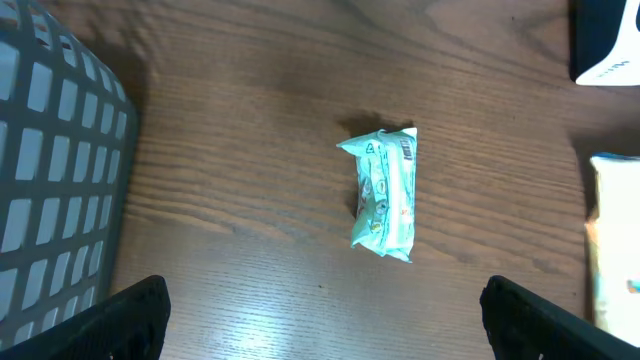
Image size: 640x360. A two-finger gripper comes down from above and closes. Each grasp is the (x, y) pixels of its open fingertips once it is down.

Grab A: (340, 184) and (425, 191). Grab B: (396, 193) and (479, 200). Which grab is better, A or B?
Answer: A

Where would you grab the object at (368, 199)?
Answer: [[346, 186], [419, 193]]

